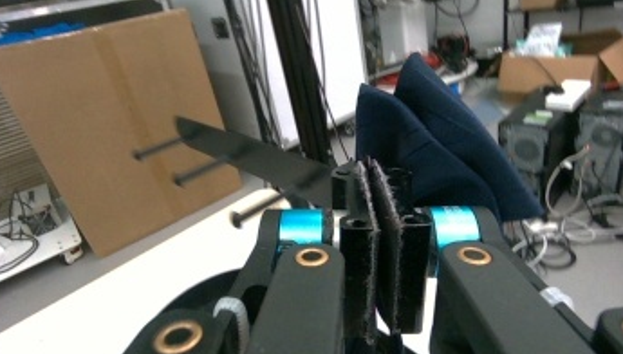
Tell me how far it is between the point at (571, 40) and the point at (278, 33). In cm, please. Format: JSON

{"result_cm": 195}

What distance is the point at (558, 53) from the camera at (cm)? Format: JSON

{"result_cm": 217}

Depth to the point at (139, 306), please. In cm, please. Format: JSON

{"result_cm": 42}

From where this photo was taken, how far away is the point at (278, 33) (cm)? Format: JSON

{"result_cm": 119}

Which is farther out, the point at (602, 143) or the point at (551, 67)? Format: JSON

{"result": "point at (551, 67)"}

